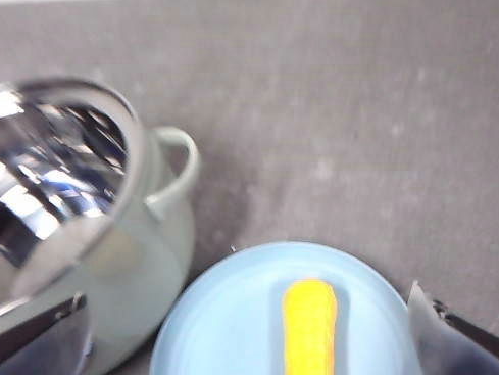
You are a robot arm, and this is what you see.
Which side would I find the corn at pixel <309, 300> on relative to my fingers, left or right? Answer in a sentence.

Relative to my fingers, the corn at pixel <309, 300> is on my right.

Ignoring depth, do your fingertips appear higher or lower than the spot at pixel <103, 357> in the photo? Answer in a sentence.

In the photo, the fingertips appear higher than the spot at pixel <103, 357>.

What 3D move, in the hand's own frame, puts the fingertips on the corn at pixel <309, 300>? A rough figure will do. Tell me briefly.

Go 4 cm right, 11 cm down and 18 cm forward.

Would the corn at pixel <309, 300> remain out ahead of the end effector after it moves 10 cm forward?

yes

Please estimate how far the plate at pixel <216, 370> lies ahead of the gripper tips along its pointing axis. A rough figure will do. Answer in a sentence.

Along the tool axis, the plate at pixel <216, 370> sits beyond the tool tip by 18 cm.

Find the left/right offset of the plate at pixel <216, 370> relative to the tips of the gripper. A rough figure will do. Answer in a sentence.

Taken left-right from the claw, the plate at pixel <216, 370> is located 3 cm left.

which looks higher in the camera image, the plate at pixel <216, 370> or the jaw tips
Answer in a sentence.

The jaw tips are higher in the camera image.

